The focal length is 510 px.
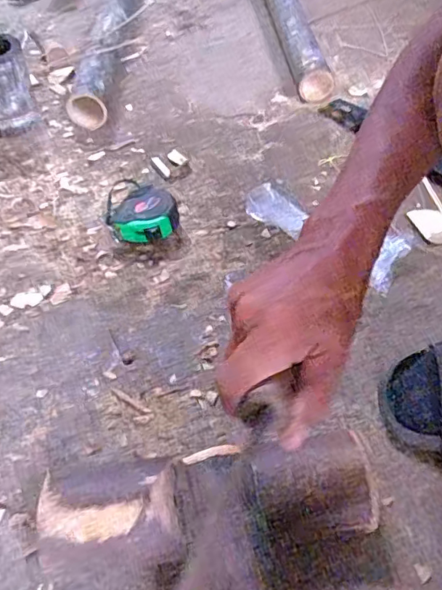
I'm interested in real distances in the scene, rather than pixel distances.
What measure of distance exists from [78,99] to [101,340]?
17.26 inches

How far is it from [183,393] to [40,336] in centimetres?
18.7

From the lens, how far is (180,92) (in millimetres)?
916

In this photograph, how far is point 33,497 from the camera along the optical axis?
1.640ft

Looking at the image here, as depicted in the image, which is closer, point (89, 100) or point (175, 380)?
point (175, 380)

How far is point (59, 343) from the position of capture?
60.3cm

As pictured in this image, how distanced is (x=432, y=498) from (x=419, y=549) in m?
0.045

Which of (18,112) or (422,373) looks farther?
(18,112)

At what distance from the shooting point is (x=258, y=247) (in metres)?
0.691

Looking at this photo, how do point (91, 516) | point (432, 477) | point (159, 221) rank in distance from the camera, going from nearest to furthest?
point (91, 516) < point (432, 477) < point (159, 221)

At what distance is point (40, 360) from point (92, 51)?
0.585 m

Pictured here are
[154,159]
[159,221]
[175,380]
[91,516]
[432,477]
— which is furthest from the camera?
[154,159]

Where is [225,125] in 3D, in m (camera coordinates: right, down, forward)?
(0.008, -0.295, 0.856)

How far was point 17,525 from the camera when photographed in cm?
48.5

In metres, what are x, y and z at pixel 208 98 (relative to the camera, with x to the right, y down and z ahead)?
(-0.022, -0.361, 0.900)

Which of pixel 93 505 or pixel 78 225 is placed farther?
pixel 78 225

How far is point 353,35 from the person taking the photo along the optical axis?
1036 mm

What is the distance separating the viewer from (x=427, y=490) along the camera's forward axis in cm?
50.1

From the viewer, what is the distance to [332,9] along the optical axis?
3.640 feet

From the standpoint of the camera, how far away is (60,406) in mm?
553

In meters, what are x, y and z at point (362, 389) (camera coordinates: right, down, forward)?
(0.150, 0.097, 0.559)

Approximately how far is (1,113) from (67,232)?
26.6 cm

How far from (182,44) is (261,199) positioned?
0.500m
